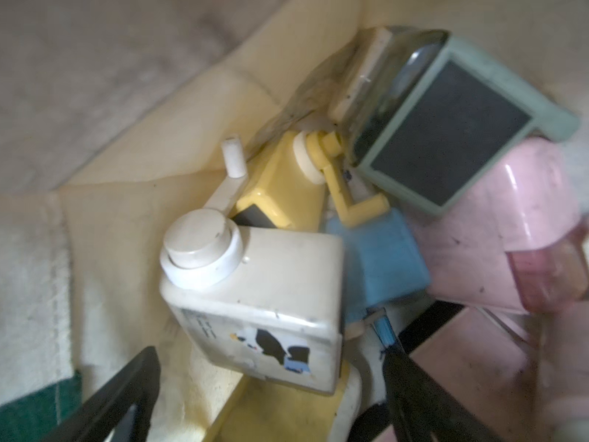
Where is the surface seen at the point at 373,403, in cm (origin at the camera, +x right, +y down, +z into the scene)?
(5.1, 11.2, 17.0)

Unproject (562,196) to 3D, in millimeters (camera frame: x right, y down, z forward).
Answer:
(125, -11, 130)

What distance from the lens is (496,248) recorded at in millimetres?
142

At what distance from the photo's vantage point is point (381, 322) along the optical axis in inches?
6.85

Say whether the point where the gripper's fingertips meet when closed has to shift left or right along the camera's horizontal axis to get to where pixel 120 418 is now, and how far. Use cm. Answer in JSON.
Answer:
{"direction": "left", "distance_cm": 4.2}

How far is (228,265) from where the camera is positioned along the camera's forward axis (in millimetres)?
90

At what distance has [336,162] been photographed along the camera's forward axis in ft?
0.482

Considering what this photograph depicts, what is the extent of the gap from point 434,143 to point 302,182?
62 millimetres

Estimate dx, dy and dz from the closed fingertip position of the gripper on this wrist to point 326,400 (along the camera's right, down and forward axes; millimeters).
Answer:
(25, 36, 36)

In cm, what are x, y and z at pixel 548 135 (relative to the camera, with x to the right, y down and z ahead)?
(10.7, -3.4, 11.7)

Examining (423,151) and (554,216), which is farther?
(554,216)

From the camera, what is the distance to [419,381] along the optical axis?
79 millimetres

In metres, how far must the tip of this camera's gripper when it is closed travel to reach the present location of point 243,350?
0.012

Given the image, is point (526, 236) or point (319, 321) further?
point (526, 236)

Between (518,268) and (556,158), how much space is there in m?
0.051

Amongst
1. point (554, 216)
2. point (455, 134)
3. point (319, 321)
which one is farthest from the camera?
point (554, 216)

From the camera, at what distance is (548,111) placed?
0.101 m

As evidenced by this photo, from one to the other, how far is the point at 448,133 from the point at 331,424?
137 mm

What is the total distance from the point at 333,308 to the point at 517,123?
0.311ft

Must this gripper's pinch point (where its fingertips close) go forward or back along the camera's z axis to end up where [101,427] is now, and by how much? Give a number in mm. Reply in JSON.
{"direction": "back", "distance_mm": 35}

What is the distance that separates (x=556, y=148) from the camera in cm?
12.6

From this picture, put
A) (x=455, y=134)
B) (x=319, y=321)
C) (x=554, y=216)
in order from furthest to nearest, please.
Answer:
(x=554, y=216)
(x=455, y=134)
(x=319, y=321)

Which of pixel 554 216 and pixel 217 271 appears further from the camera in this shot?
pixel 554 216

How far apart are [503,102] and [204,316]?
13.1 centimetres

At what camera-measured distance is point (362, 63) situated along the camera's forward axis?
125 mm

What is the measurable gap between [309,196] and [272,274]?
5.9 centimetres

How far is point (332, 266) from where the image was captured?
96 millimetres
